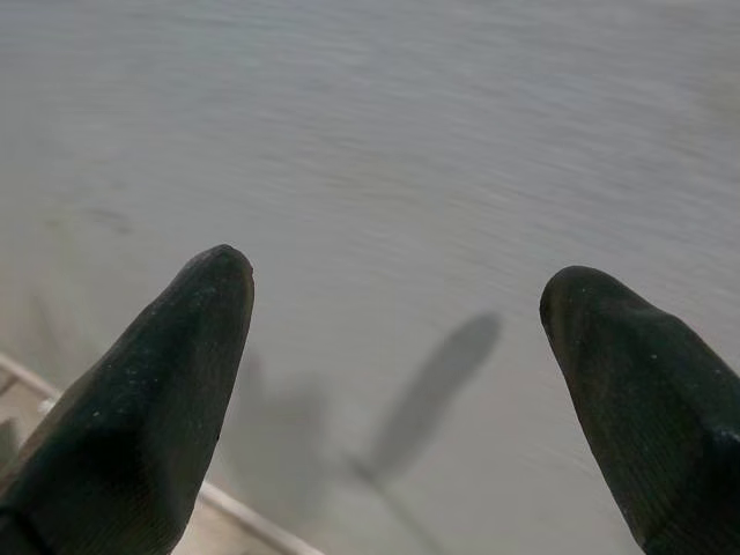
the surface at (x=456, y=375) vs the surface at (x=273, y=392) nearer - the surface at (x=456, y=375)
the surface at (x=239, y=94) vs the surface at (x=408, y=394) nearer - the surface at (x=239, y=94)
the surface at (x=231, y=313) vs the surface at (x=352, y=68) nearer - the surface at (x=231, y=313)
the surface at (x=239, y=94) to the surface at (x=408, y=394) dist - 0.14 m
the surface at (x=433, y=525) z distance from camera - 0.29 m
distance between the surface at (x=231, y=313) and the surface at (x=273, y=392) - 0.22 m
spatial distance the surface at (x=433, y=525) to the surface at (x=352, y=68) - 0.28 m
